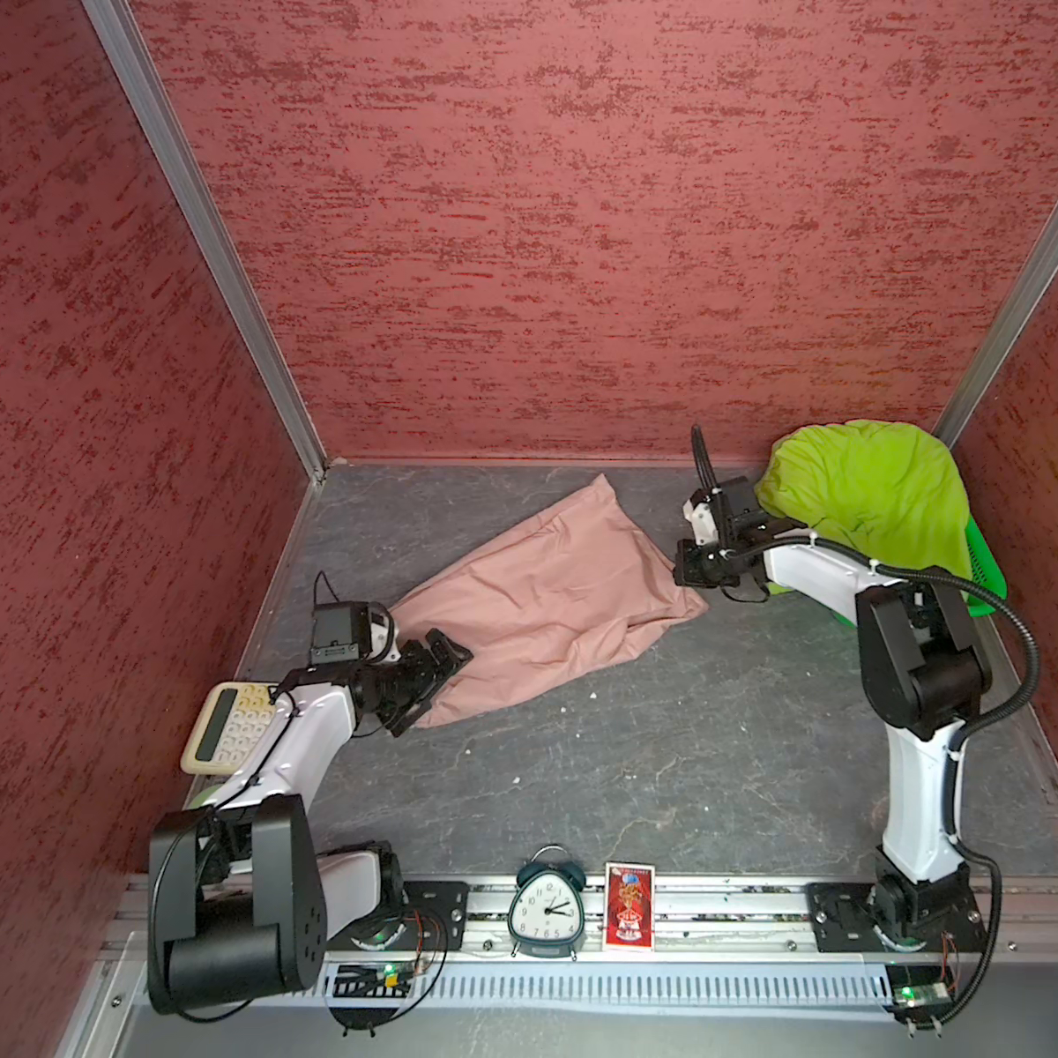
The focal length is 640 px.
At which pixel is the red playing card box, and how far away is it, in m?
(629, 916), 0.741 m
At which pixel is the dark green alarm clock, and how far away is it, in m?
(547, 905), 0.726 m
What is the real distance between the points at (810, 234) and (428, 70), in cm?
54.6
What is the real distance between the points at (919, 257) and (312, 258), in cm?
90.2
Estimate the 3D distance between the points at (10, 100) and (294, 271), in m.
0.374
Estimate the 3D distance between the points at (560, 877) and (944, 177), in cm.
102.4
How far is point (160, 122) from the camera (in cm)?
79.0
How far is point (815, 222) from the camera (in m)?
0.904
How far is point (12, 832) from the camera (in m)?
0.618
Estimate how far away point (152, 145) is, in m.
0.804
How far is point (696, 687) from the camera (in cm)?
95.0
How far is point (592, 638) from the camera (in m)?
0.927
